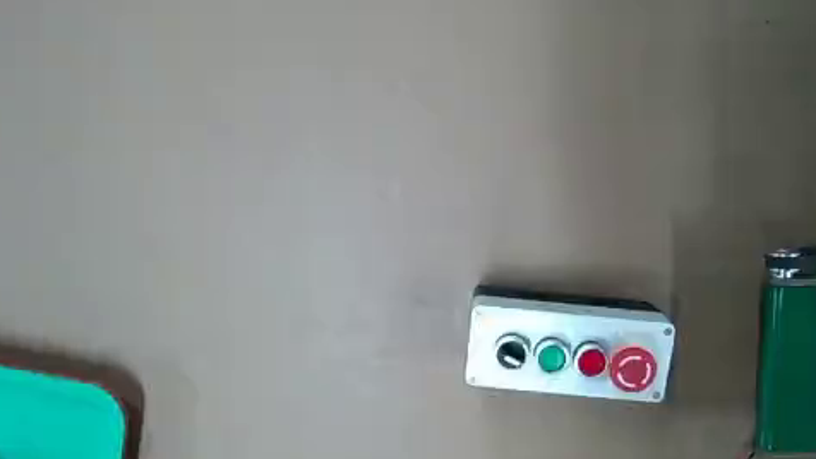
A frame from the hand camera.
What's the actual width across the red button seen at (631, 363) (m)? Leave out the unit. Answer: 0.036
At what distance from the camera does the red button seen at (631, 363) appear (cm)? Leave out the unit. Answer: 54.1
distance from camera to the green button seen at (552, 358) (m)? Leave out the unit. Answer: 0.547
